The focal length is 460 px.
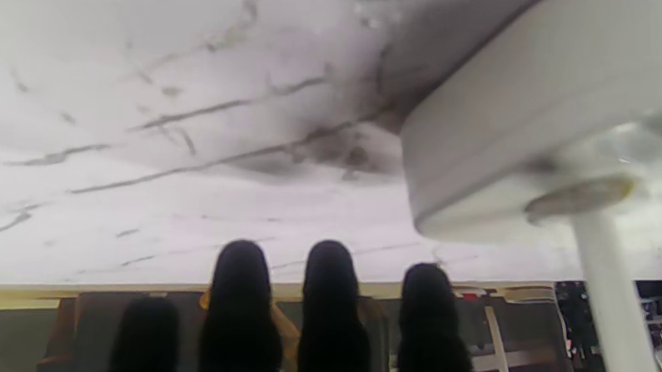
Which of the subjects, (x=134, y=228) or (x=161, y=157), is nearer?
(x=161, y=157)

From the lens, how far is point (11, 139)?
0.454 feet

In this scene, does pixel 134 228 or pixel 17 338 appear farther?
pixel 17 338

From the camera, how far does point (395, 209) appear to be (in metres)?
0.22

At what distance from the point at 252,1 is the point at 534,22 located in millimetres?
60

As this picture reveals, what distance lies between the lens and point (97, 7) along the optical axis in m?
0.10

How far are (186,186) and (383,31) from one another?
105mm

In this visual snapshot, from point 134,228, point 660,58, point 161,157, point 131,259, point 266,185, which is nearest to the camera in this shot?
point 660,58

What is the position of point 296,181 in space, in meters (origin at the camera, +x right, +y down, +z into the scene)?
(-0.013, -0.001, 0.179)

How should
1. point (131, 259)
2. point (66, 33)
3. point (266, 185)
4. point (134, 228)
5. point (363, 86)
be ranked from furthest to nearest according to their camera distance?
point (131, 259), point (134, 228), point (266, 185), point (363, 86), point (66, 33)

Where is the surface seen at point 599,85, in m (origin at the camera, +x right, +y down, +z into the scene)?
(0.050, -0.019, 0.084)

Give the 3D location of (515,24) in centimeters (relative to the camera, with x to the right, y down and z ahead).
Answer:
(4.2, -3.7, 10.5)

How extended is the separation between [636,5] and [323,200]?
0.14 m

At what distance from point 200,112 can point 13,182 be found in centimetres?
8.5

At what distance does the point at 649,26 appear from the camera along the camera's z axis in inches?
3.33

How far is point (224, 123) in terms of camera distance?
0.452 feet

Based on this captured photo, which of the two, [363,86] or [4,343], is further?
[4,343]

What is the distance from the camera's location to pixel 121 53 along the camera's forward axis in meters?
0.11

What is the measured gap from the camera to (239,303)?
10.4cm

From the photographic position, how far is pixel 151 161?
15.7 centimetres

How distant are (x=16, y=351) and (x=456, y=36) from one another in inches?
21.39

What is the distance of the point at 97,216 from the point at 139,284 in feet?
0.45

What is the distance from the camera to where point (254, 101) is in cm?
12.9
